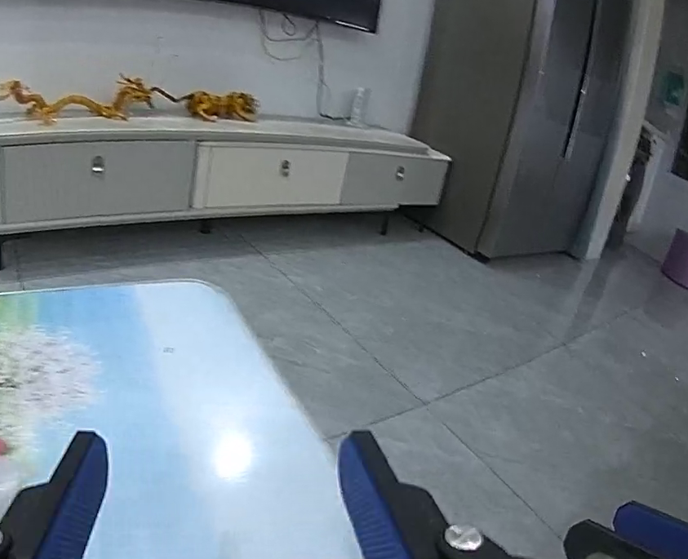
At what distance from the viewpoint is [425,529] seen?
84 mm

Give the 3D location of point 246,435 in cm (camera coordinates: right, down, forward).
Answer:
(-6.3, 10.4, 31.9)

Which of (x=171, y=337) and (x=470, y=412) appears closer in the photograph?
(x=171, y=337)

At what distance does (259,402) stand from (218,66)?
5.156ft

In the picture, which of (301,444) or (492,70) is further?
(492,70)

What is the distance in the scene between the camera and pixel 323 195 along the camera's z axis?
6.029 feet

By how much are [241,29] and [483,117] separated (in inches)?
41.68

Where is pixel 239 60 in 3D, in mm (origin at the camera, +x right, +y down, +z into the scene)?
(-342, -795, 1665)

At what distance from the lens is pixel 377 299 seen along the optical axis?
1590 millimetres

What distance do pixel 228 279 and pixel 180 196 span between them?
0.306 metres

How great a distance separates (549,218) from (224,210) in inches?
64.09

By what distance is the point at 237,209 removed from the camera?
1.632 metres

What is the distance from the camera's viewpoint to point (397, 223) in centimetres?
234.8

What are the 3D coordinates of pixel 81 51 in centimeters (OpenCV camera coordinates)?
(-78.0, -74.2, 130.0)

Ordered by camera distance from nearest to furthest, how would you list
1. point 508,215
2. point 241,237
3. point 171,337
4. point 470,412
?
point 171,337 < point 470,412 < point 241,237 < point 508,215

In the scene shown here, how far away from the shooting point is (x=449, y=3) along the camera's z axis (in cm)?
203.3

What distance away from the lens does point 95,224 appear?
1332 mm

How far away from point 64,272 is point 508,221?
5.784 ft

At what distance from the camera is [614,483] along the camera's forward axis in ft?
3.492

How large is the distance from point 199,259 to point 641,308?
7.354 ft

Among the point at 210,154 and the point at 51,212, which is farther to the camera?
the point at 210,154

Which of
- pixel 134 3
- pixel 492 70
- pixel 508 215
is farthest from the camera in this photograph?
pixel 508 215

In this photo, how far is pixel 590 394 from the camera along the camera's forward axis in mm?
1419
